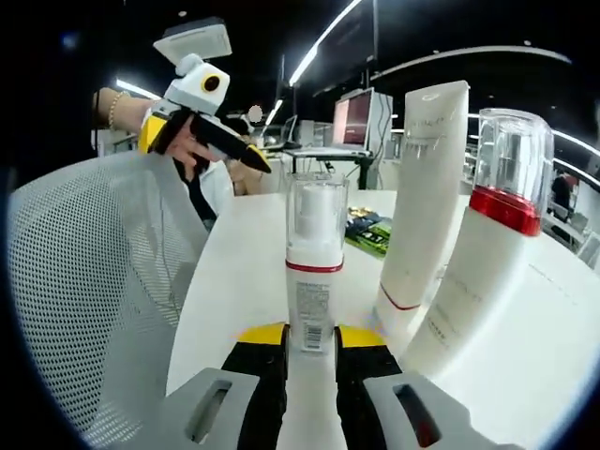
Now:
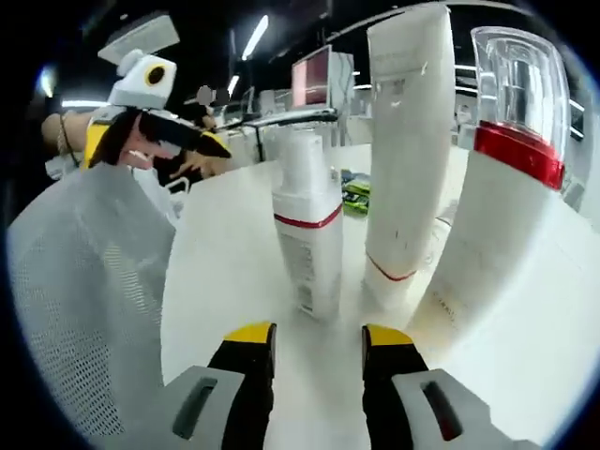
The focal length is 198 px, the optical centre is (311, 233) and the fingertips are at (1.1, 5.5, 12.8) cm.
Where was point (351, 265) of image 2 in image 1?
[366, 297]
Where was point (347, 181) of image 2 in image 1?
[373, 223]
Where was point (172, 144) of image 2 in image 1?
[218, 150]
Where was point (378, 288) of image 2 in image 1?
[386, 316]
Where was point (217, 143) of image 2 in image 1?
[260, 158]
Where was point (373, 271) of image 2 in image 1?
[384, 301]
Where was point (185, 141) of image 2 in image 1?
[231, 149]
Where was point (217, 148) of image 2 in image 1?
[259, 163]
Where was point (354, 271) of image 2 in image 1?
[368, 302]
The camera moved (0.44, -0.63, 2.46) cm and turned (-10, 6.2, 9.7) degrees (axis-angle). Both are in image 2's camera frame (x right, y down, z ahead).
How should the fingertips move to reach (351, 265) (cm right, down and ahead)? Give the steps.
Same point in image 1: (366, 297)
Lens distortion: too large to triangulate
Estimated depth ≈ 17.7 cm
Right of the camera = (x − centre x) × depth ÷ focal length = (351 − 311) × 17.7 ÷ 198 = 3.6 cm
Down from the camera = (y − centre y) × depth ÷ focal length = (265 − 233) × 17.7 ÷ 198 = 2.9 cm
Offset = (right, down, depth) − fingertips = (3.6, 2.9, 17.7) − (1.1, 5.5, 12.8) = (2.5, -2.6, 4.9) cm
If I closed now, would that point be between the fingertips? no
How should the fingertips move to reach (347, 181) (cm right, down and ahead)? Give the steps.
Same point in image 1: (373, 223)
Lens distortion: small
Corrected for the turn = (373, 223) rotated by (10, -6.2, -9.7) degrees = (346, 180)
Shift in x = 346 − 347 = -1 px, too small to triangulate
Estimated depth ≈ 33.7 cm
Right of the camera ≈ 6.3 cm
Down from the camera ≈ -9.2 cm
Offset = (right, down, depth) − fingertips = (6.3, -9.2, 33.7) − (1.1, 5.5, 12.8) = (5.2, -14.7, 20.9) cm
If I closed now, would that point be between the fingertips? no
